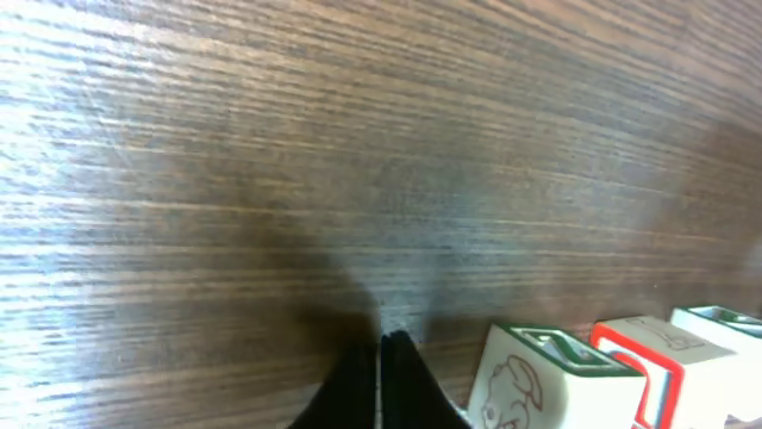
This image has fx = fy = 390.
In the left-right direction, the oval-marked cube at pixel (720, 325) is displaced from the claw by 5.0 in to the right.
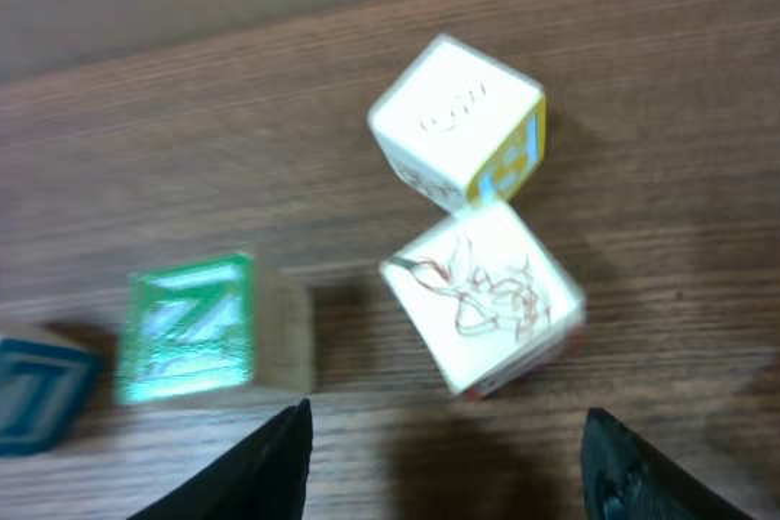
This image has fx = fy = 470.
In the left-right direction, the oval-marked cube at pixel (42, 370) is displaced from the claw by 4.1 in to the left.
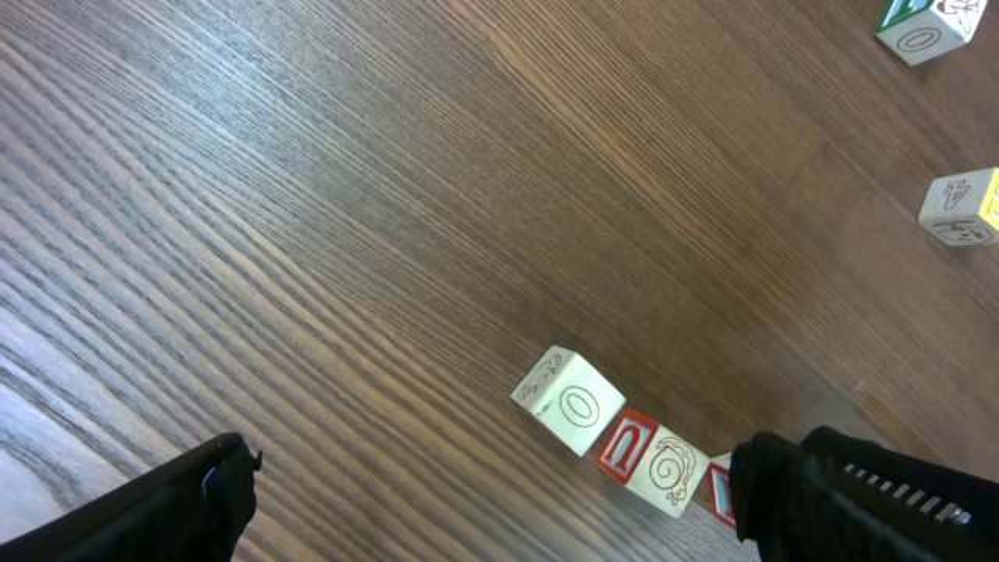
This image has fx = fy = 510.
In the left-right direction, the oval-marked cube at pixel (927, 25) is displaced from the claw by 8.7 in to the right.
